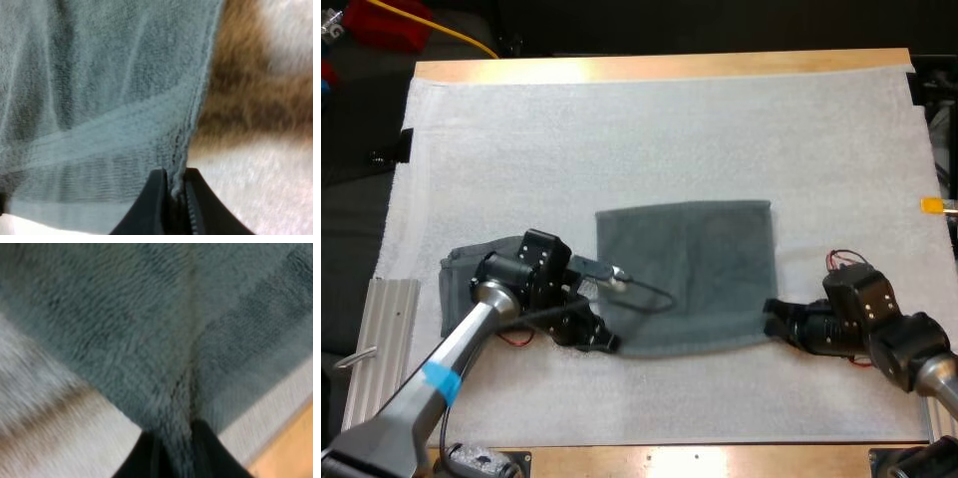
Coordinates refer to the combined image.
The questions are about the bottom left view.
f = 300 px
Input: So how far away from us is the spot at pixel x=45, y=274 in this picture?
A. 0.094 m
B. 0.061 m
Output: A
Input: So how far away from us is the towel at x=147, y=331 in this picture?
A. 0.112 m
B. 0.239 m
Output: A
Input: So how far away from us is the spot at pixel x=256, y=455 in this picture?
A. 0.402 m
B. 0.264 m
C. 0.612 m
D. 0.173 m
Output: D
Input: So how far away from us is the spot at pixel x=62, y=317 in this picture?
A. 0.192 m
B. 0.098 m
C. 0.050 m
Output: B
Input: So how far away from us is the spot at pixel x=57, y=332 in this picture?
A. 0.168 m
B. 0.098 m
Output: B
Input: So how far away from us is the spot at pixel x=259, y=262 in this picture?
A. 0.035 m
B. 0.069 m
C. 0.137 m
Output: C
